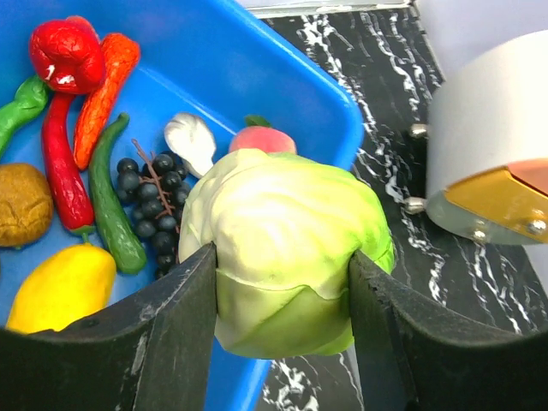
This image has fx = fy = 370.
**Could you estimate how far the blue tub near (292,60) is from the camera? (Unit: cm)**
~34.3 cm

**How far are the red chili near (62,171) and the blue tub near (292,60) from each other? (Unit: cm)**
~22.5 cm

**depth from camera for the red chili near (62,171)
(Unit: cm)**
~32.2 cm

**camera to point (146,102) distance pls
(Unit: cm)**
~39.5 cm

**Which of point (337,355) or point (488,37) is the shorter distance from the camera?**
point (337,355)

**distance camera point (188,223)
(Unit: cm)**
~14.9 cm

